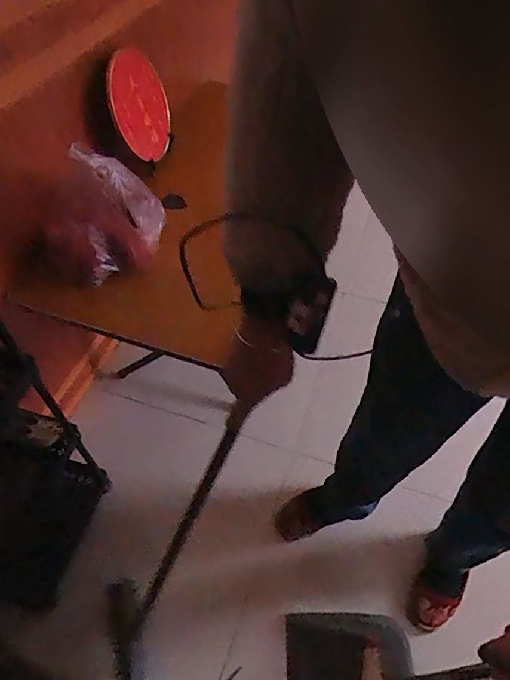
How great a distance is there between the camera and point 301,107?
343mm

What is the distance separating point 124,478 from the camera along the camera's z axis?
3.778ft

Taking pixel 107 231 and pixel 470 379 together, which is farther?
pixel 107 231

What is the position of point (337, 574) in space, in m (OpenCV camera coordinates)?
(0.182, 0.521, 1.019)

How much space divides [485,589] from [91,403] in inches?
39.39

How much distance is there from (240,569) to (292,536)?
134 millimetres

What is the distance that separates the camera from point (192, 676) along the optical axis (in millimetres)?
886

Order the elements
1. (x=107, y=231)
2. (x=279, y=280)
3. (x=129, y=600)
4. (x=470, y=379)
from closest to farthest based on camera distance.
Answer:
(x=279, y=280)
(x=470, y=379)
(x=107, y=231)
(x=129, y=600)

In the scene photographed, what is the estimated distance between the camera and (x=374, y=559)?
3.387 ft

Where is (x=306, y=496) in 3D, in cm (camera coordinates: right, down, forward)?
(11.9, 36.4, 106.6)

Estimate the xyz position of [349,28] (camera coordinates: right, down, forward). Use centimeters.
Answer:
(6.5, -21.3, 31.5)

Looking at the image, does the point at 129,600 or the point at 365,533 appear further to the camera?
the point at 365,533

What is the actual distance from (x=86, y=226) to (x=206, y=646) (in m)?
0.859

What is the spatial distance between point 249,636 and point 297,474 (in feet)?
1.310

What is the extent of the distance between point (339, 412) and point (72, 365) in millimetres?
716

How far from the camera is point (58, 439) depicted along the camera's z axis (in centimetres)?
88.9

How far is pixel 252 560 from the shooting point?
1019 millimetres

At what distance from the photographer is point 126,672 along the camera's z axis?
2.822 ft

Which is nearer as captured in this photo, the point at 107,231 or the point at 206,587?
the point at 107,231

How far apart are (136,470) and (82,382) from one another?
27.0cm

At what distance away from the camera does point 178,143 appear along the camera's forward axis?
48.79 inches

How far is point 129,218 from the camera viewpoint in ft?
2.748

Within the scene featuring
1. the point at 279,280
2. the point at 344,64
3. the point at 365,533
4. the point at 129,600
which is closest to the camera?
the point at 344,64
